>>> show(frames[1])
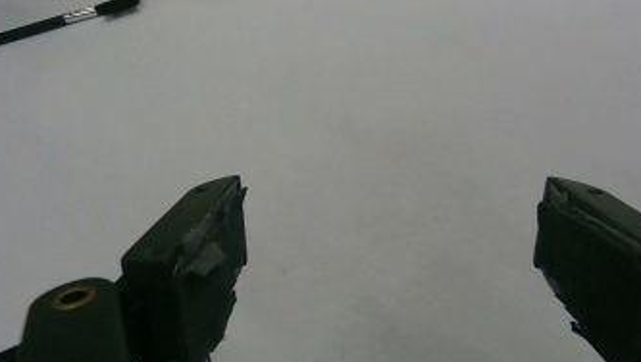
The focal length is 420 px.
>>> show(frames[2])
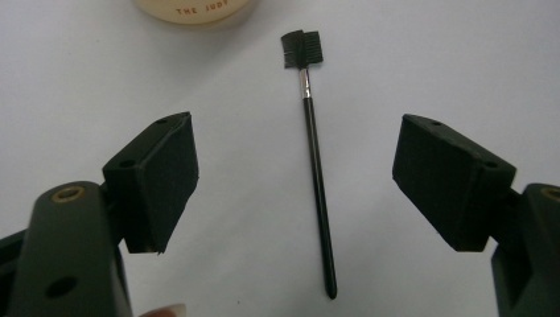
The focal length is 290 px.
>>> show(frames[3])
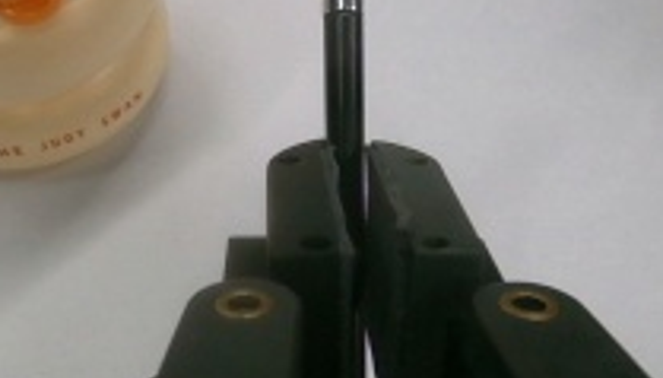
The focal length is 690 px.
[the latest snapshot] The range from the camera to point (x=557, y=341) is 2.9in.
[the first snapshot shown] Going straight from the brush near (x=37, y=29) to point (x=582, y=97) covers 13.2in.
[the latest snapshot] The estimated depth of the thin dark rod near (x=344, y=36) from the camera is 3.8in.
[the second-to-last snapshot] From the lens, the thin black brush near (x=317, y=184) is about 6.7in away.
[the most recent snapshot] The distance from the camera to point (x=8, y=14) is 6.5in.
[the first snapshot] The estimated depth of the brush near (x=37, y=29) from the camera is 11.4in.
